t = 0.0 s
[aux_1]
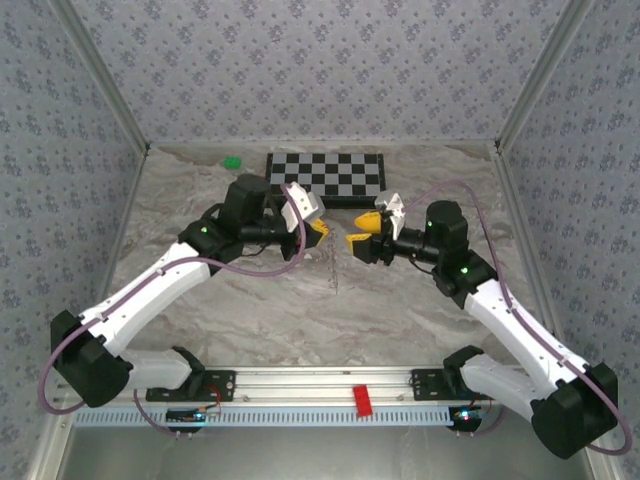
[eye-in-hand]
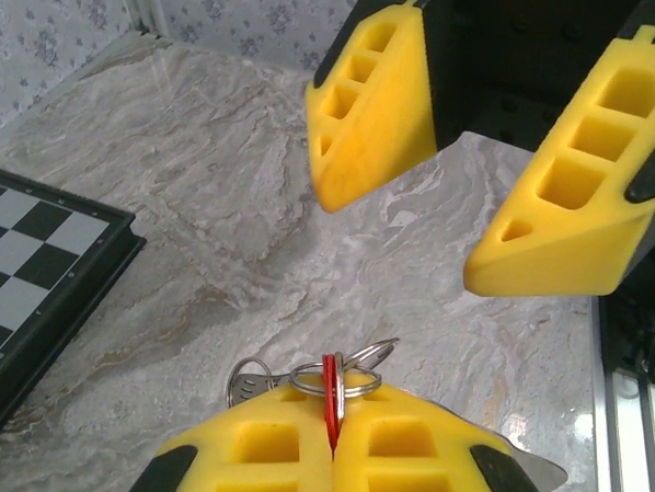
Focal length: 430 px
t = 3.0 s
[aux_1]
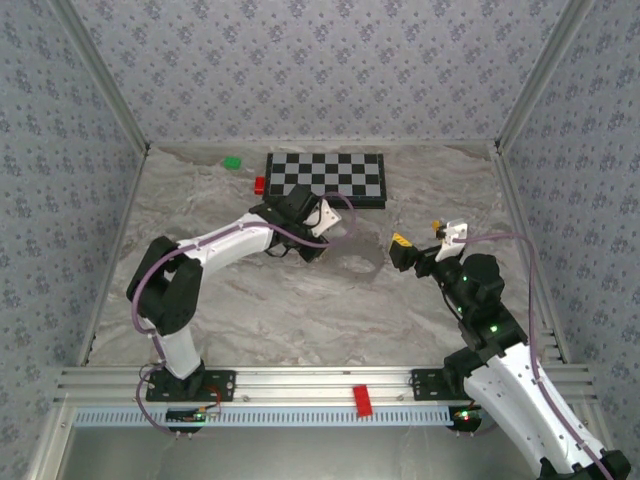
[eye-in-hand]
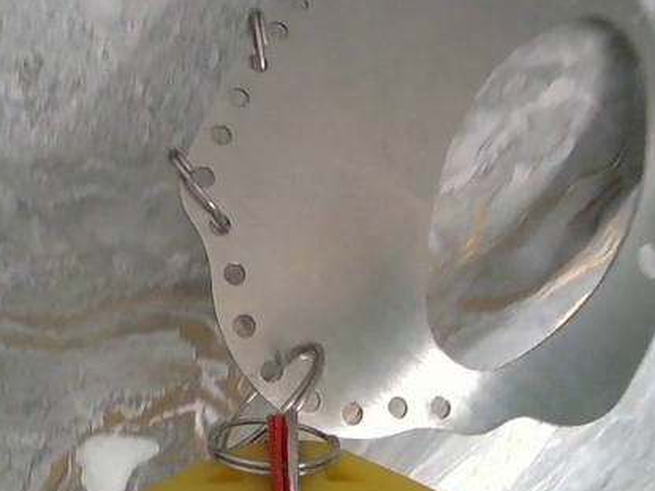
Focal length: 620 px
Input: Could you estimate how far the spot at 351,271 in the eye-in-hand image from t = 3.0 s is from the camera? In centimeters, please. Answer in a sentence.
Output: By my estimate, the spot at 351,271 in the eye-in-hand image from t = 3.0 s is 13.8 cm from the camera.
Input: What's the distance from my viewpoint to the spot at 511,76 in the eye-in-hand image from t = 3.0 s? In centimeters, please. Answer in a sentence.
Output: The camera is separated from the spot at 511,76 in the eye-in-hand image from t = 3.0 s by 18.6 cm.
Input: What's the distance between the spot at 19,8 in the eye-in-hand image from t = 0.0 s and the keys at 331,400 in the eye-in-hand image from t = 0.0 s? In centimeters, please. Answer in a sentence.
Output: distance from the spot at 19,8 in the eye-in-hand image from t = 0.0 s to the keys at 331,400 in the eye-in-hand image from t = 0.0 s is roughly 70.1 cm
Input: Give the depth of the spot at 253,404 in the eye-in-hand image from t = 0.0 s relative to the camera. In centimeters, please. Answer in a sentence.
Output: Seen from the camera, the spot at 253,404 in the eye-in-hand image from t = 0.0 s lies at a depth of 7.7 cm.
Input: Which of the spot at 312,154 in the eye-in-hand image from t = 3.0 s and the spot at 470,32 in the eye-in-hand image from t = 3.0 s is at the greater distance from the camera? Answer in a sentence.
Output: Between the spot at 470,32 in the eye-in-hand image from t = 3.0 s and the spot at 312,154 in the eye-in-hand image from t = 3.0 s, the one that lies farther from the camera is the spot at 470,32 in the eye-in-hand image from t = 3.0 s.
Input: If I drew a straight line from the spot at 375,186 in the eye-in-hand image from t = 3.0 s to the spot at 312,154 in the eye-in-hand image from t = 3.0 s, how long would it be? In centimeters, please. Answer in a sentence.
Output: The distance separating the spot at 375,186 in the eye-in-hand image from t = 3.0 s and the spot at 312,154 in the eye-in-hand image from t = 3.0 s is roughly 1.7 cm.
